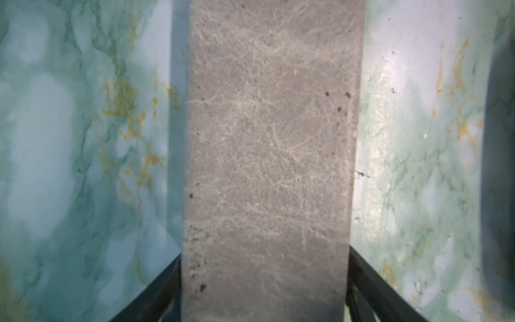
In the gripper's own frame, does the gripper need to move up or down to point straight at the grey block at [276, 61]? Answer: Up.
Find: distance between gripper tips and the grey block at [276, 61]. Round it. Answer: 9 centimetres.
